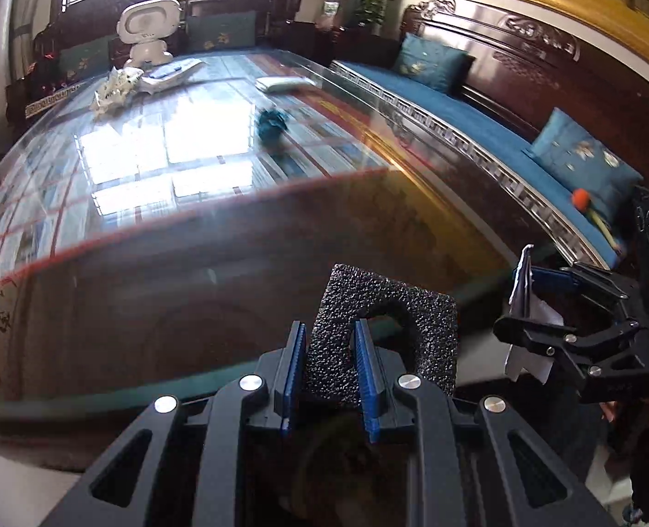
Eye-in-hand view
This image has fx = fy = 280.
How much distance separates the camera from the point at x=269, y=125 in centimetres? 32.7cm
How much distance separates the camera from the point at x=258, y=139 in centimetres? 34.4cm
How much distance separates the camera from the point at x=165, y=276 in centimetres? 18.5cm
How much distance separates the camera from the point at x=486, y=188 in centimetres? 37.3cm
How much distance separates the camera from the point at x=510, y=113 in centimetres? 105.7cm
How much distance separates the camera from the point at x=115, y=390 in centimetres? 12.4cm
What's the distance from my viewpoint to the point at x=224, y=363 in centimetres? 15.4cm
